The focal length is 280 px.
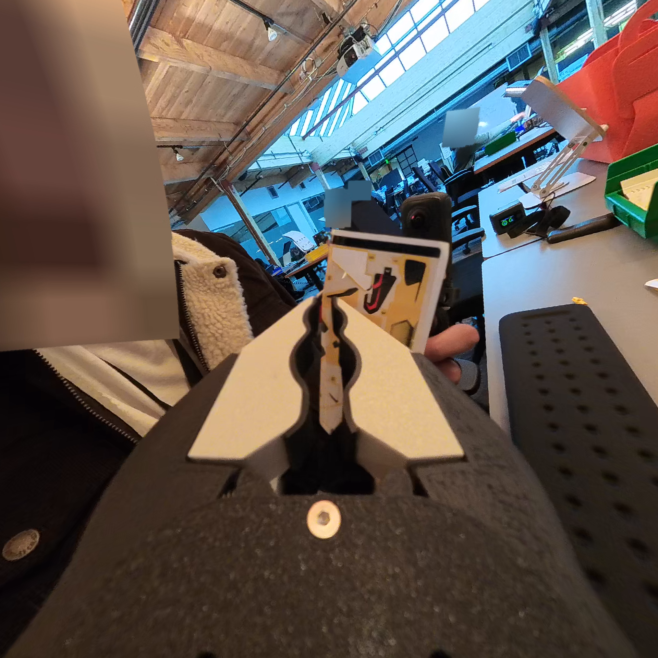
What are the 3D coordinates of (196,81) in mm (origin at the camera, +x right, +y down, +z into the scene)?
(-1713, -3198, 3561)

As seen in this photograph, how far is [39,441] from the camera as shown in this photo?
188 millimetres

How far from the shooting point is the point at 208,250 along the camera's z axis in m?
0.346

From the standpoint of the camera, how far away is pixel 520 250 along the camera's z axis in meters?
0.641

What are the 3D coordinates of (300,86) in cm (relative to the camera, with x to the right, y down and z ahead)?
(-46.1, -394.7, 450.0)

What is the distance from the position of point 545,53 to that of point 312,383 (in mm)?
7641

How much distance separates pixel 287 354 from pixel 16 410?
22.8 centimetres

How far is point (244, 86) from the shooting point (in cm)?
417.3

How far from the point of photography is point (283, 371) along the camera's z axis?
87 millimetres

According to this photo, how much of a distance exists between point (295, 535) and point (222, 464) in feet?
0.080

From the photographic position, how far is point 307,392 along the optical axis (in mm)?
80

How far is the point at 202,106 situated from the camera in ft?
13.337

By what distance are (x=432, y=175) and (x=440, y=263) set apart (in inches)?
171.53

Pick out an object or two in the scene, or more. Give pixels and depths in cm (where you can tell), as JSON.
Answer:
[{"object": "red bag", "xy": [626, 71], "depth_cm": 65.3}, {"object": "black perforated mat", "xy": [587, 391], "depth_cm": 25.0}, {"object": "green bin", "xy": [633, 199]}]

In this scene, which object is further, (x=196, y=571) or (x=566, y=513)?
(x=566, y=513)

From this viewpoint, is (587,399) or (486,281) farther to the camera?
(486,281)

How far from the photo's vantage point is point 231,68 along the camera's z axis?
11.590ft
